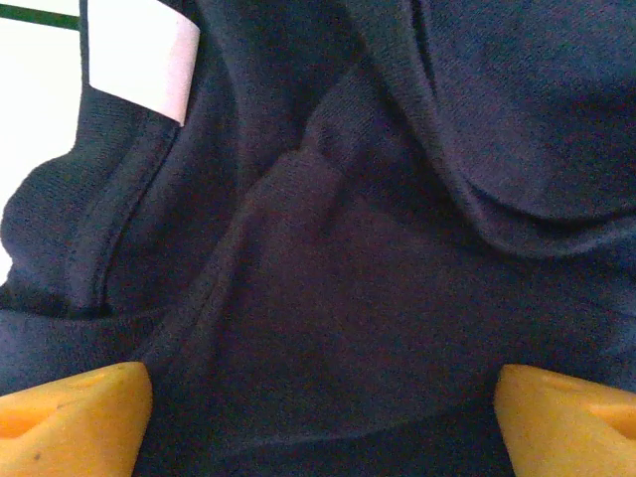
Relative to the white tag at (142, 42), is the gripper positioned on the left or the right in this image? Right
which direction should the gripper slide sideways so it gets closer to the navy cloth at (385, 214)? Right
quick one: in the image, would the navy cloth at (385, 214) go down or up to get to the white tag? Up
